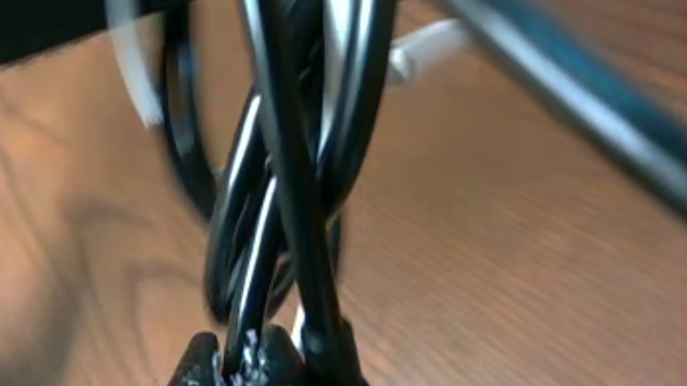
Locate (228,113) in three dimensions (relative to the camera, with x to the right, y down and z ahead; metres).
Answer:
(-0.083, -0.057, 0.456)

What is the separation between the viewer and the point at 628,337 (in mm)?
298

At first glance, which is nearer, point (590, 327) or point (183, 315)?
point (590, 327)

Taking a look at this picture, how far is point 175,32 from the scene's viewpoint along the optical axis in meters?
0.129

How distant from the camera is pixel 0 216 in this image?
21.20 inches

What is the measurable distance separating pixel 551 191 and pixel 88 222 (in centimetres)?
33.2

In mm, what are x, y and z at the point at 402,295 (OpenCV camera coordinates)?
(29, 53, 348)

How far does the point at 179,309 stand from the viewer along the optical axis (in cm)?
40.7

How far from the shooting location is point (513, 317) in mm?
320

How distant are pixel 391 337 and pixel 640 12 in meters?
0.208

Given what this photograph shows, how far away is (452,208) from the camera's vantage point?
355 millimetres

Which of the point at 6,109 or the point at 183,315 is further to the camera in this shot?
the point at 6,109

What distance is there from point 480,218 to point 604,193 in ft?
0.187

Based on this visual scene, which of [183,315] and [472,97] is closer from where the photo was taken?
[472,97]

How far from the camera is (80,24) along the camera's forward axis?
0.111m

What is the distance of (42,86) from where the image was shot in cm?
59.1

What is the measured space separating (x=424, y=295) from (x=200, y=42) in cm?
28.1

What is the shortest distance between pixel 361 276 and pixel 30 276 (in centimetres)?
28.9

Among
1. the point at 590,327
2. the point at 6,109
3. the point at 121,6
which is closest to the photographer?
the point at 121,6

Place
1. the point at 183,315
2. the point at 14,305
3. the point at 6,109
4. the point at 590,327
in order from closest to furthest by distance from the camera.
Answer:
the point at 590,327, the point at 183,315, the point at 14,305, the point at 6,109

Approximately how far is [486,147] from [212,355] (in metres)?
0.294

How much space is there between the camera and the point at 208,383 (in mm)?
76

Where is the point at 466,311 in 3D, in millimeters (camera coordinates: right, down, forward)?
(57, 57, 331)
